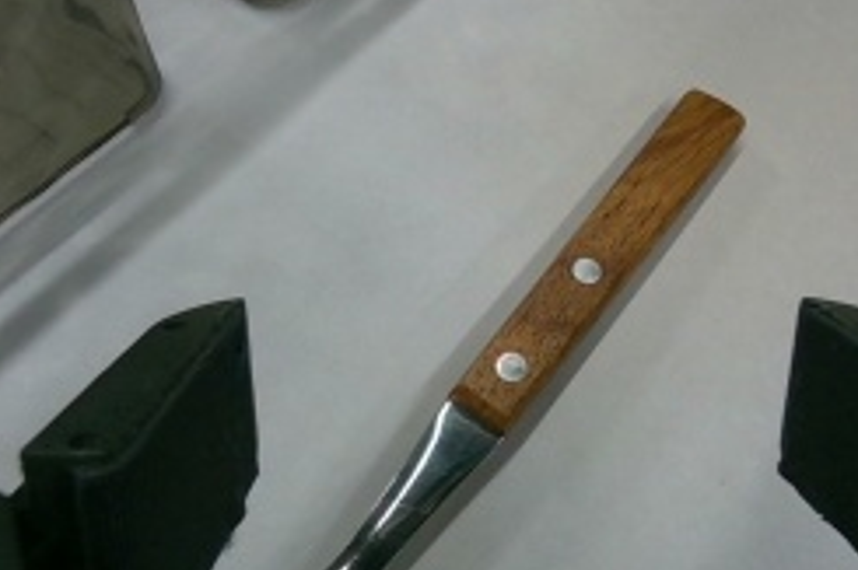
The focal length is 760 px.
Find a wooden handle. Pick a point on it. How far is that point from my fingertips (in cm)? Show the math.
Where the fingertips would meet: pixel (523, 341), depth ≈ 11.4 cm
Wooden handle: pixel (635, 211), depth ≈ 16.1 cm
Ahead = object depth − fingertip depth = 16.1 − 11.4 = 4.7 cm
Right of the fingertips ≈ 2.8 cm
Down from the fingertips ≈ -2.4 cm
Straight-line distance = √(ahead² + right² + down²) = √(4.7² + 2.8² + (-2.4)²) = 6.0 cm
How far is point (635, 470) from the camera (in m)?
0.148
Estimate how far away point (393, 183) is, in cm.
17.2
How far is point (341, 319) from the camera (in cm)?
15.7
